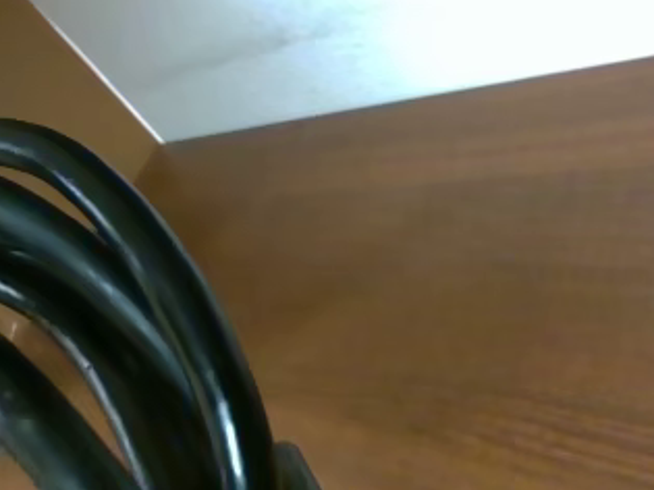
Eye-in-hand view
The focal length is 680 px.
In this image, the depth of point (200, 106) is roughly 105.3 centimeters.
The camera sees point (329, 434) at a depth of 57.5 centimeters.
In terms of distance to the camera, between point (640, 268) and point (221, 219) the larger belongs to point (221, 219).
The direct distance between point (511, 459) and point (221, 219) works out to 53.4 centimeters.
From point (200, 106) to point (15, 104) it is 28.7 centimeters.
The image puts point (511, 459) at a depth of 48.4 centimeters.
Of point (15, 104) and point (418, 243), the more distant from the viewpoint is point (15, 104).
